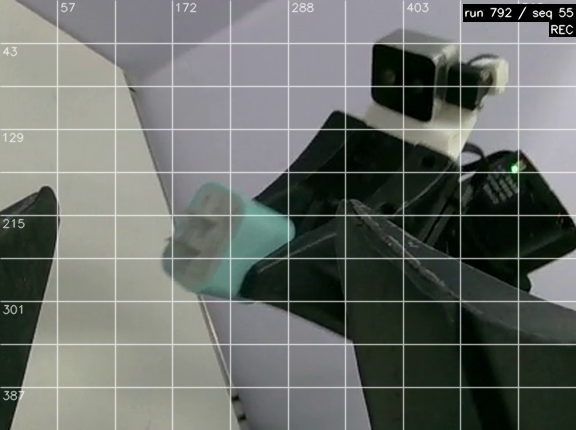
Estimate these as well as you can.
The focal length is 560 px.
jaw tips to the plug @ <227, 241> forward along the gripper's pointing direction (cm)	2.5
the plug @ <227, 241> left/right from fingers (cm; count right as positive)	0.9
